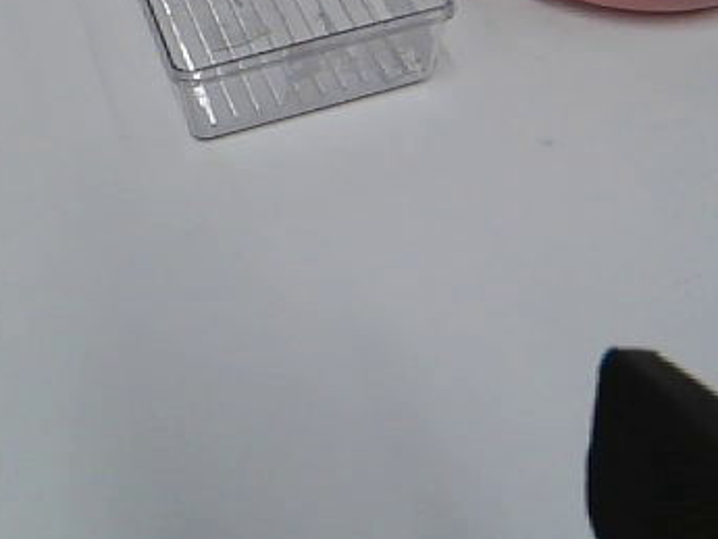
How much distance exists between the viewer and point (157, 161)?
17.97 inches

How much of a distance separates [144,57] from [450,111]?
152 mm

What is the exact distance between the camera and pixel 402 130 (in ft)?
1.554

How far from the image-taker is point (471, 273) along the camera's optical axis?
430 mm

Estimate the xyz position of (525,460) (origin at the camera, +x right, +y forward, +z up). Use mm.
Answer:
(59, 385, -68)

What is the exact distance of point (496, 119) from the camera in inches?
18.87

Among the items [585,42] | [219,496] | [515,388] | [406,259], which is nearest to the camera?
[219,496]

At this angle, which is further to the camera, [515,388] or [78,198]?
[78,198]

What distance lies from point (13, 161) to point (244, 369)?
151 mm

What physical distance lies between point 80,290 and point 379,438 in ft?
0.444

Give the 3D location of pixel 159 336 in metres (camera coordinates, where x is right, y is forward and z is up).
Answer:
(-0.079, 0.406, -0.026)

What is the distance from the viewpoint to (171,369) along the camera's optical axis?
39.8cm

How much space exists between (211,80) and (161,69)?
0.068 m

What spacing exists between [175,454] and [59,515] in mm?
45

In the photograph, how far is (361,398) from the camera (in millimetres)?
396

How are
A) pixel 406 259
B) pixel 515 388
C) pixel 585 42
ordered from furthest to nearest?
pixel 585 42 > pixel 406 259 > pixel 515 388

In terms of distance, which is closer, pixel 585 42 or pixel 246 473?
pixel 246 473

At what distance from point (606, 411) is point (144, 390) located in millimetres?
295

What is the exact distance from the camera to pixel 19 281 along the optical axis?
1.368 ft

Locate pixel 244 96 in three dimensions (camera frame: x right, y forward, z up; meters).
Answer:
(-0.051, 0.455, 0.077)

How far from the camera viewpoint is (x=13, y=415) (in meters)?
0.384

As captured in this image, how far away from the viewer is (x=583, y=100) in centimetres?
48.8

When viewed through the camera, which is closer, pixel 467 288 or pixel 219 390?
pixel 219 390
